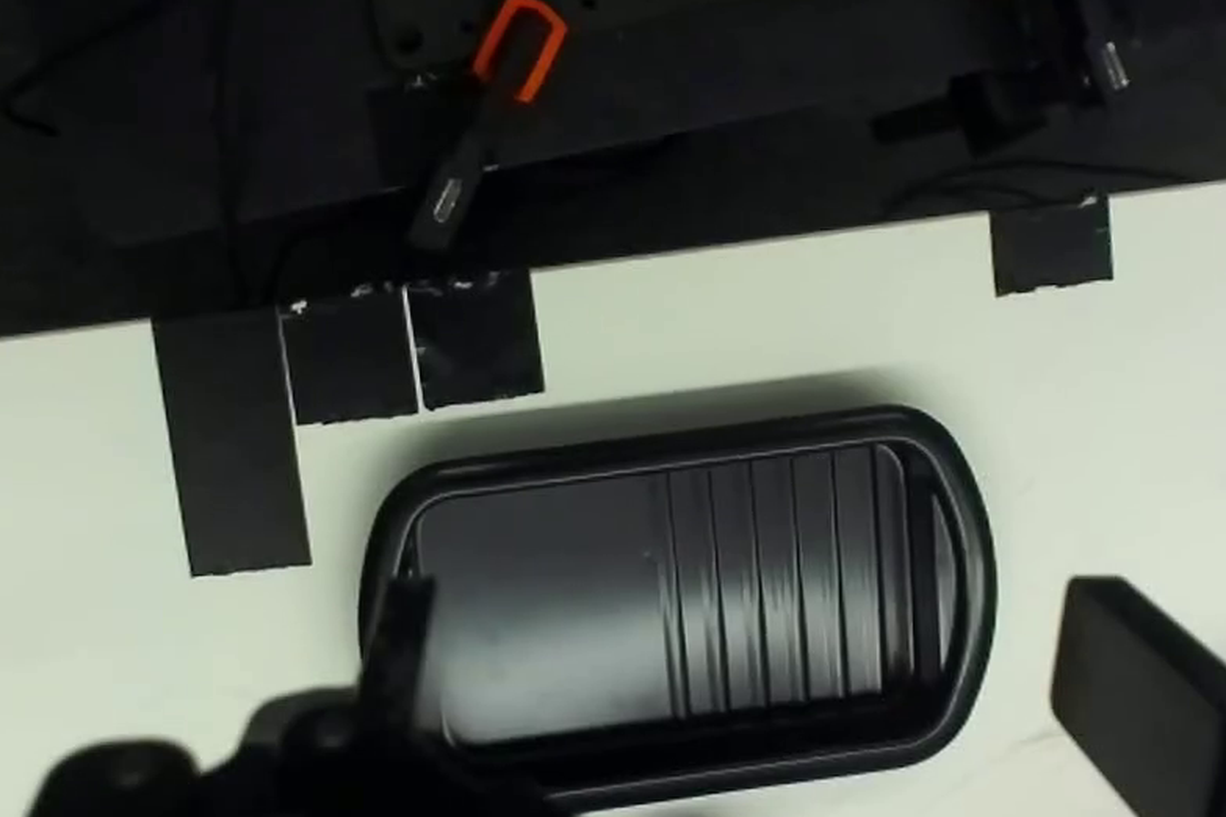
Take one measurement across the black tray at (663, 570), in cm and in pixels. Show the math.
True span: about 15.3 cm
Opposite edges: (657, 435), (703, 790)
Apparent span = sqrt((703 - 657)^2 + (790 - 435)^2) = 358 px
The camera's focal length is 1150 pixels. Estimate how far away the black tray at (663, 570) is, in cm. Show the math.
Depth = focal length * true span / apparent span = 1150 * 15.3 / 358 = 49.1 cm
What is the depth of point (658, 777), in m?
0.486
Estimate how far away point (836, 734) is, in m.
0.493
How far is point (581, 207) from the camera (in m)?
1.156
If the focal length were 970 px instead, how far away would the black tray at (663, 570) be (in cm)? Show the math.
Depth = focal length * true span / apparent span = 970 * 15.3 / 358 = 41.5 cm
